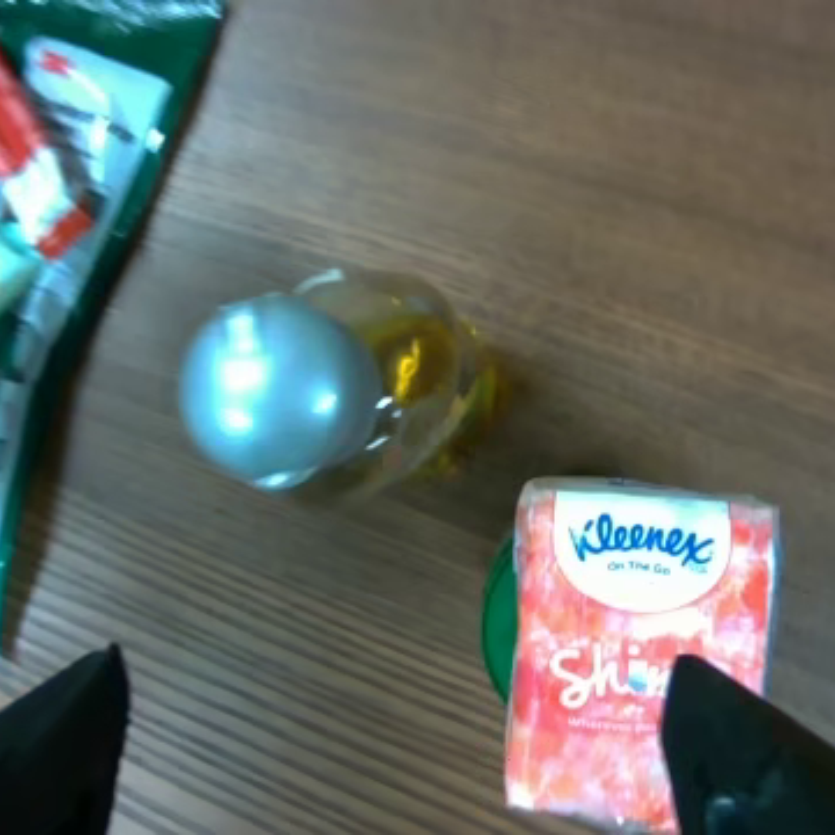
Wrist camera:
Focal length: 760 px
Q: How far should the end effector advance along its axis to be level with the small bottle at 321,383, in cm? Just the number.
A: 4.4
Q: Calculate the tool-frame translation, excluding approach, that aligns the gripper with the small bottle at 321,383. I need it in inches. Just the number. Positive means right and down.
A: [-0.5, -0.9]
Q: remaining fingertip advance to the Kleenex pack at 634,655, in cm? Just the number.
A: 5.6
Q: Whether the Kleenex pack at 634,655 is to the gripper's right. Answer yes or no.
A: Yes.
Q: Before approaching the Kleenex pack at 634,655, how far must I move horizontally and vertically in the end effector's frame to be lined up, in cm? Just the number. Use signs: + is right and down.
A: [5.2, 4.4]
